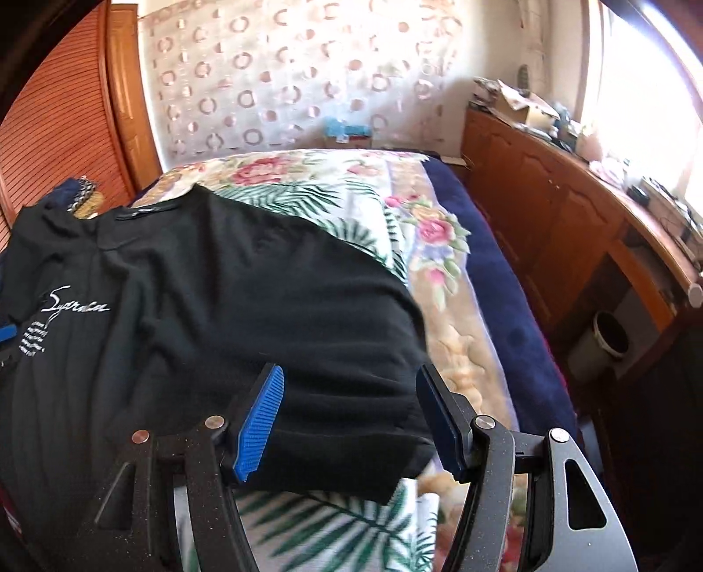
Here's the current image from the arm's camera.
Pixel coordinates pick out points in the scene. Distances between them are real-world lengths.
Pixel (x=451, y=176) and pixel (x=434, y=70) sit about 1011 millimeters from each other.
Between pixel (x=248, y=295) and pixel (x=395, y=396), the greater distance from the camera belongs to pixel (x=248, y=295).
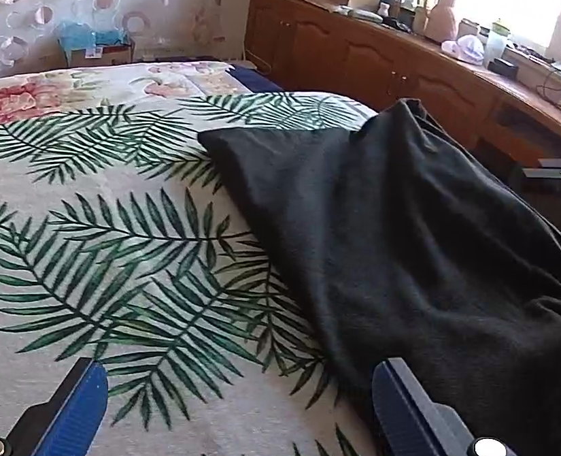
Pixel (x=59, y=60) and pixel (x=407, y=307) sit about 1974 millimeters from each other.
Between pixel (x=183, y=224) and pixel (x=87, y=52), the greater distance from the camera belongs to pixel (x=87, y=52).
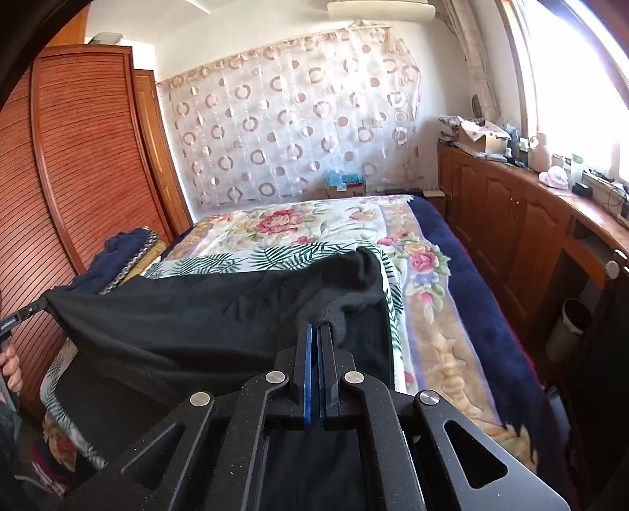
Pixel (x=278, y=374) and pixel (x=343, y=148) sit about 2053 millimeters from each other.
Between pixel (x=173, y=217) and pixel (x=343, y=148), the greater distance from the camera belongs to pixel (x=343, y=148).
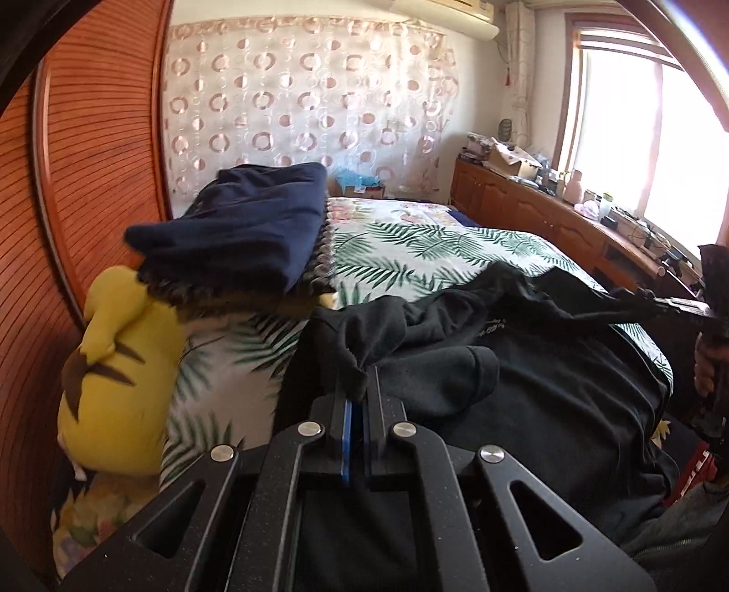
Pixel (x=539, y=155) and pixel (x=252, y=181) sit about 2128 millimeters from each other.
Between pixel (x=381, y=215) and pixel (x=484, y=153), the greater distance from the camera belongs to pixel (x=484, y=153).
